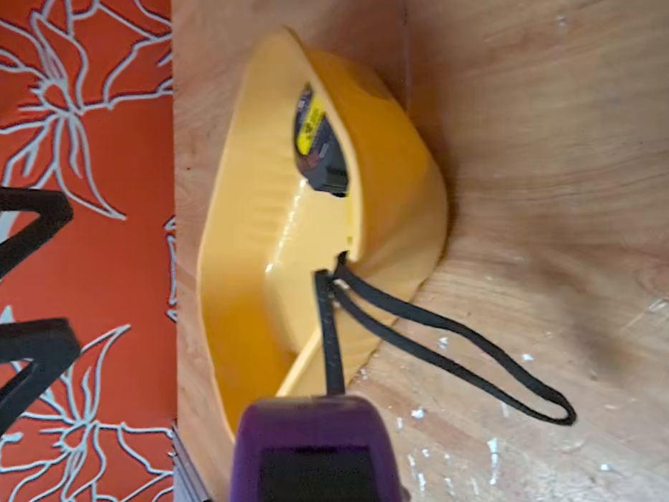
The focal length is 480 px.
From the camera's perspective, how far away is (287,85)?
30.8 centimetres

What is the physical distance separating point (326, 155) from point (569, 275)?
141mm

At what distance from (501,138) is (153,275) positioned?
0.69m

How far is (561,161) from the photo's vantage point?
7.59 inches

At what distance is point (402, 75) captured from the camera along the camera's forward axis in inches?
10.82

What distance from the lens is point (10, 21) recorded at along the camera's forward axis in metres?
0.66

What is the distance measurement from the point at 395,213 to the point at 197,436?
1.917 ft

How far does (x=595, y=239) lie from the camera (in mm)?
181

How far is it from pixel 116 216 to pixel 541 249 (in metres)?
0.70

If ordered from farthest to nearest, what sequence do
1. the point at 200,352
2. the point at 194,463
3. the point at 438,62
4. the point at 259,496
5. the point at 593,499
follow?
the point at 194,463 → the point at 200,352 → the point at 438,62 → the point at 593,499 → the point at 259,496

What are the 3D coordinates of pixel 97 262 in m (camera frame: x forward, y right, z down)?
(0.742, -0.366, 0.018)

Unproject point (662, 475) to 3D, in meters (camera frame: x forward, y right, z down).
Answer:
(0.161, 0.111, 0.071)

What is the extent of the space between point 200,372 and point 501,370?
51.6 centimetres

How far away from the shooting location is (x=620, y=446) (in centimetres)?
17.3

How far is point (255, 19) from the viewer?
17.91 inches

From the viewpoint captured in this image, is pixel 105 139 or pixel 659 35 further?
pixel 105 139

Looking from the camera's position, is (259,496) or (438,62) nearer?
(259,496)

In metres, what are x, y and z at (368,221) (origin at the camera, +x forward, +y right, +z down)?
(0.202, 0.014, -0.011)

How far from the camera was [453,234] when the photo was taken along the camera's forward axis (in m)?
0.24

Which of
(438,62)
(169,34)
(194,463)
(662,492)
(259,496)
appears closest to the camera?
(259,496)

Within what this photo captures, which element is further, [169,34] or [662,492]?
[169,34]

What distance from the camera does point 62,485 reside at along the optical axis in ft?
2.45

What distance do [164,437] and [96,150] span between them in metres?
0.46
